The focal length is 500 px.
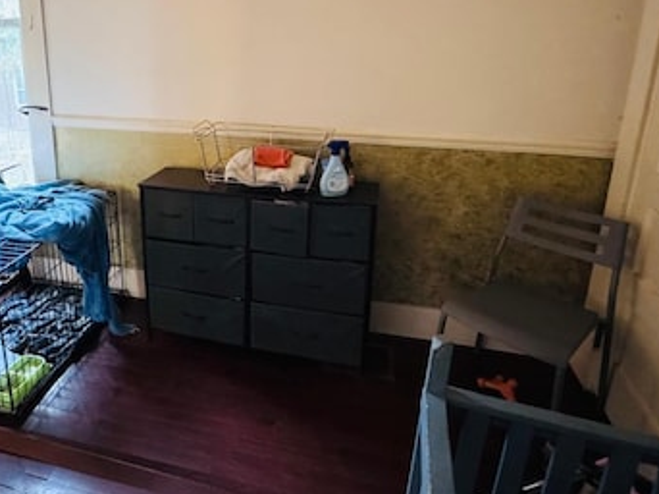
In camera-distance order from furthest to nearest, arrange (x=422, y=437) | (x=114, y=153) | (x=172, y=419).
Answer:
1. (x=114, y=153)
2. (x=172, y=419)
3. (x=422, y=437)

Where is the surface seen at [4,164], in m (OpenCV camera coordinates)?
(-1.83, -0.44, 2.47)

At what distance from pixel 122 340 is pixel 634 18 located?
245 cm

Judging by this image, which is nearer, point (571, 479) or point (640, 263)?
point (571, 479)

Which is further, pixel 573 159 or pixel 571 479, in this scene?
pixel 573 159

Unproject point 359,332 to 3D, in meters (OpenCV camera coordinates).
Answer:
(0.09, 0.33, 2.19)

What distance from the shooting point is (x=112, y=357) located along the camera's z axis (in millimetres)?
2180

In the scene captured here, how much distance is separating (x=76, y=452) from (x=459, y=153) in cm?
187

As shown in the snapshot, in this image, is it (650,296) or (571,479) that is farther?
(650,296)

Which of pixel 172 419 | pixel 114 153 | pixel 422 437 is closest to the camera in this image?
pixel 422 437

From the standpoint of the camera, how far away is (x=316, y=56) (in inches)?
82.6

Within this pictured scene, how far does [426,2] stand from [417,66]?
25 centimetres

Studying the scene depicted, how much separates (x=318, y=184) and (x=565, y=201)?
993 millimetres

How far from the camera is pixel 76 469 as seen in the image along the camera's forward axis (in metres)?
1.67

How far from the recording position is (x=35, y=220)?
1861mm

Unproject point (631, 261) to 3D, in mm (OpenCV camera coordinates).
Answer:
(1035, 19, 2087)

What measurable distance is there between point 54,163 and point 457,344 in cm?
217

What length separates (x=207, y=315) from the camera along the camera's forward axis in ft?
7.31

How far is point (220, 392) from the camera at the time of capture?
210 centimetres

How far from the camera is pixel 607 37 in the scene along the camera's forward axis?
2012 millimetres

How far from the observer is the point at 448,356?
107 cm

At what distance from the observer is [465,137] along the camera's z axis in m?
2.20

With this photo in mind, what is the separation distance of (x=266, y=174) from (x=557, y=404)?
124cm
